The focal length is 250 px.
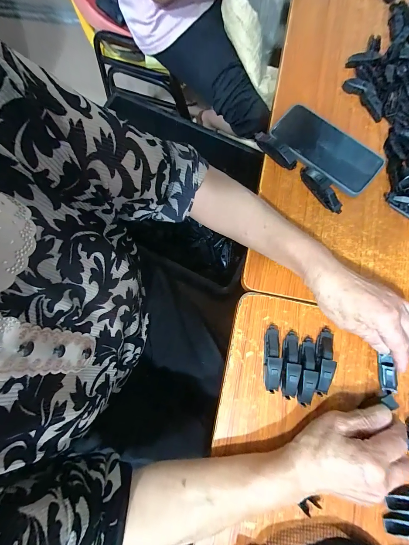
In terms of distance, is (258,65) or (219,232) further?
(258,65)

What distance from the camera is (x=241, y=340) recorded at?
32.9 centimetres

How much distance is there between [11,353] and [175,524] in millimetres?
249

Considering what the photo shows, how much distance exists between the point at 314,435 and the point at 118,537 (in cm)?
23.0

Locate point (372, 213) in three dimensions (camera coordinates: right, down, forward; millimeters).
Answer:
(246, -86, 358)

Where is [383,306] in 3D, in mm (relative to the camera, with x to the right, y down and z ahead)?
(194, 37, 265)

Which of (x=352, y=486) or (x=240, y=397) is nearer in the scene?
(x=352, y=486)

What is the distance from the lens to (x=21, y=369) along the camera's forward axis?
0.632ft

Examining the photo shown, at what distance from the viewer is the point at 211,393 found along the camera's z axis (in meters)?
0.413

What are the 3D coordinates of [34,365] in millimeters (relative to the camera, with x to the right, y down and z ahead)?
(-142, 77, 204)

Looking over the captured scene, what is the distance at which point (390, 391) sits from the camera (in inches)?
11.90

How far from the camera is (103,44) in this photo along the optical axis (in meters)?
0.734

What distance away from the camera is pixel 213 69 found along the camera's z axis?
2.100 feet

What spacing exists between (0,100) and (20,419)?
22.5 centimetres

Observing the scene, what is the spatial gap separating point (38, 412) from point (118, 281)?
14.1 centimetres

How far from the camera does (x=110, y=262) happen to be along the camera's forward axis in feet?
0.904

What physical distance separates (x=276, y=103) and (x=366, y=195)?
384 millimetres

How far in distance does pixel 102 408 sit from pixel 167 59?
81.0 centimetres

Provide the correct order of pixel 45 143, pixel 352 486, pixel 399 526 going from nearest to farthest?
pixel 45 143, pixel 352 486, pixel 399 526

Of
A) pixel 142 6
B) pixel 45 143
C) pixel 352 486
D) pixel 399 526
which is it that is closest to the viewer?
pixel 45 143

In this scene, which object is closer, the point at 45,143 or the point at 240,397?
the point at 45,143

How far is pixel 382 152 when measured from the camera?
37.4 cm

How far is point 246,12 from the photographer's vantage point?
514mm
